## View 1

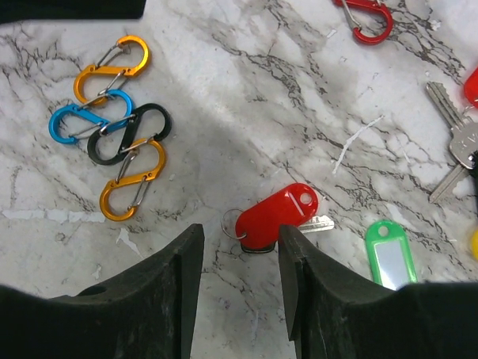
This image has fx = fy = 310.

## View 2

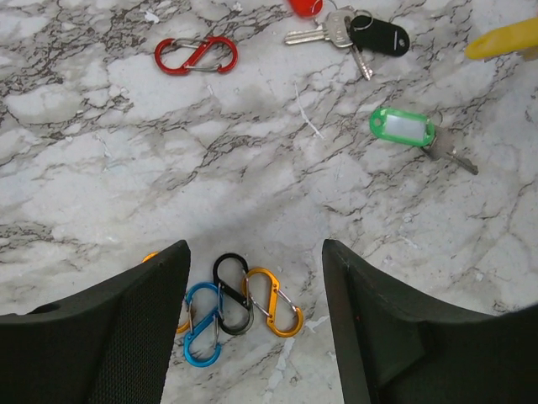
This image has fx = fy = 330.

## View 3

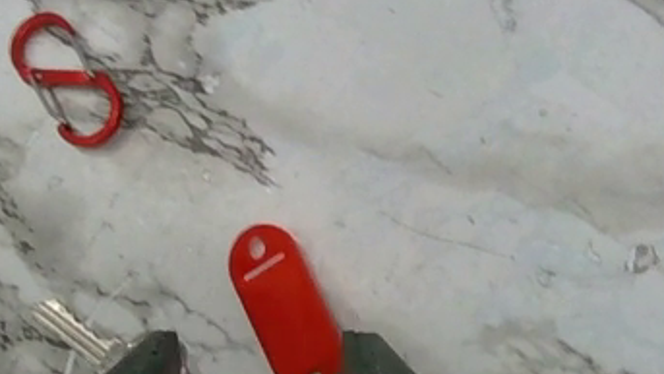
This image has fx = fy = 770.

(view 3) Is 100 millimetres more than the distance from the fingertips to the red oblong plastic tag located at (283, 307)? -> Yes.
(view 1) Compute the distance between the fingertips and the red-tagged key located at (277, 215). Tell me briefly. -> 28 millimetres.
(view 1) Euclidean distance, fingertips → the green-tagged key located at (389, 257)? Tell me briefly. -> The gap is 84 millimetres.
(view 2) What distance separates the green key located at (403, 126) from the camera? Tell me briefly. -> Roughly 233 millimetres from the viewpoint.
